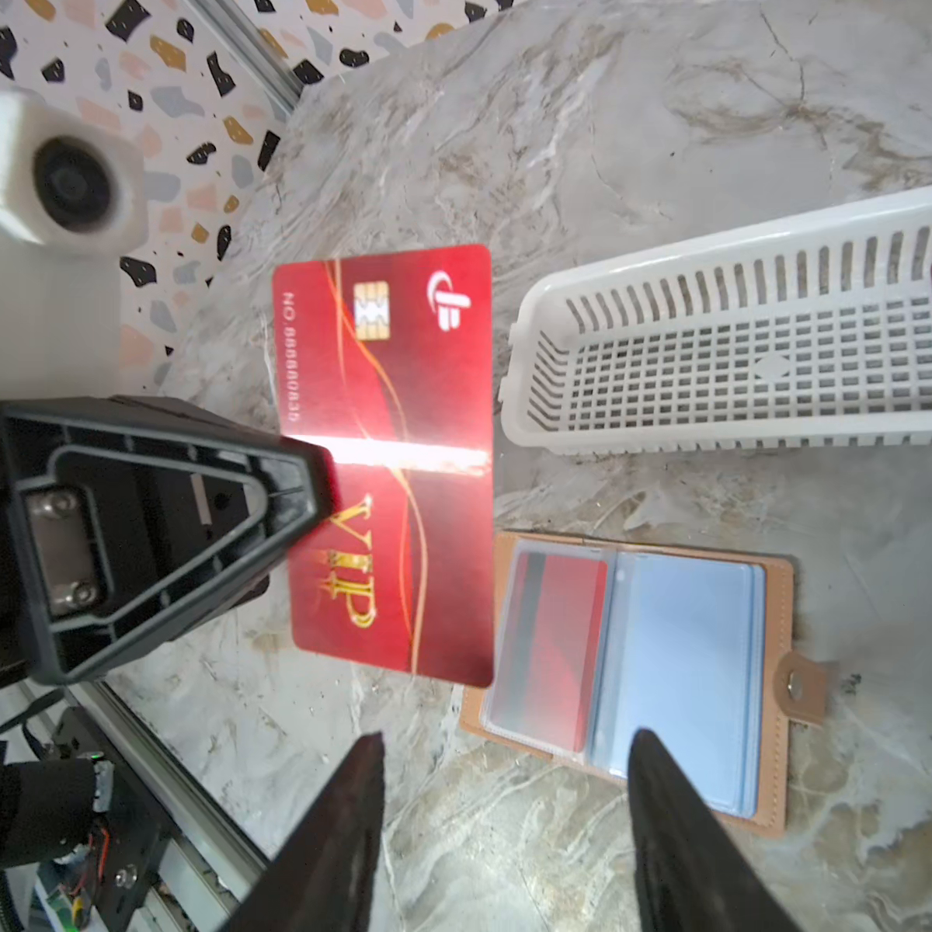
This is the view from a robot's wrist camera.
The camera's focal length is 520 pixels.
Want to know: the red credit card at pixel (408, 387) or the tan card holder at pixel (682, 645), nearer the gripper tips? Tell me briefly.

It's the red credit card that's closer.

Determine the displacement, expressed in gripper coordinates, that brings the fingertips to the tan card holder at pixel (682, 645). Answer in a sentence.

You'd move 8.0 cm to the right, 9.0 cm down and 11.9 cm forward.

